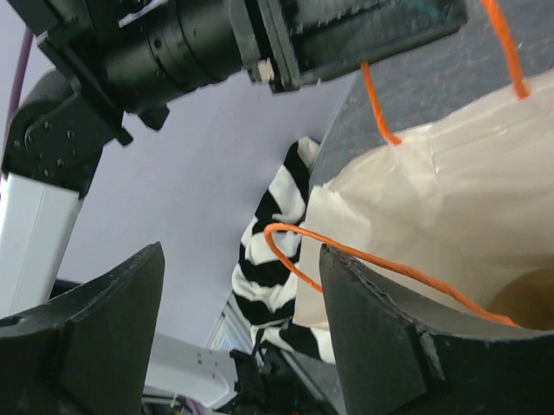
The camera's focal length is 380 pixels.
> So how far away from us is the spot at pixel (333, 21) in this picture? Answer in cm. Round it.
19 cm
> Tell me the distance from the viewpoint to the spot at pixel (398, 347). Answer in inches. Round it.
3 in
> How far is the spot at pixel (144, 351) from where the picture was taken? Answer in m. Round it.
0.12 m
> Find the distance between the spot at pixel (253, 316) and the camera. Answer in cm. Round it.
69 cm
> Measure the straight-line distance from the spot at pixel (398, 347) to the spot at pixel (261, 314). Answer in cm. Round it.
63 cm
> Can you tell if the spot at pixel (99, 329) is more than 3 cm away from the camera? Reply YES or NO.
YES
